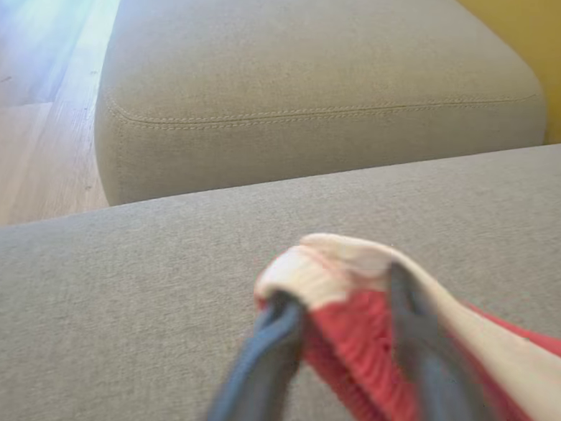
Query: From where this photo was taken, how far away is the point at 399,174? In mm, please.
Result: Estimated at 249 millimeters.
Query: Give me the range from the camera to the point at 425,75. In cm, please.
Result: The depth is 40.9 centimeters.
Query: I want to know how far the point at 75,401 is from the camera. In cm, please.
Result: 15.4 centimeters, roughly.
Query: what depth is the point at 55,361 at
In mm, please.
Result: Close to 167 millimeters.
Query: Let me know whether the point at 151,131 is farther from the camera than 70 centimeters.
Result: No.
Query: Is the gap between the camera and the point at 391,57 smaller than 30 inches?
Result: Yes.
